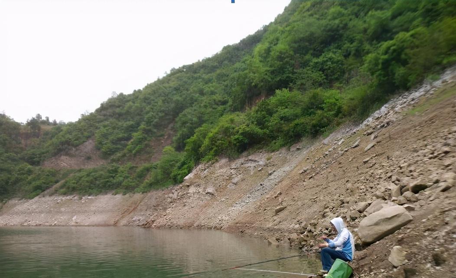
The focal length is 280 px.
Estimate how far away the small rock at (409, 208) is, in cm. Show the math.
Edge pixels: (402, 205), (415, 209)
True size ≈ 35.5 cm
Size in the image = √((415 - 402)² + (209 - 205)²) = 14 px
Distance = focal length · true size / size in the image = 280 · 35.5 / 14 = 710.0 cm
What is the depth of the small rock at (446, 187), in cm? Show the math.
Edge pixels: (439, 190), (452, 183)
True size ≈ 39.9 cm
Size in the image = √((452 - 439)² + (190 - 183)²) = 15 px
Distance = focal length · true size / size in the image = 280 · 39.9 / 15 = 744.8 cm
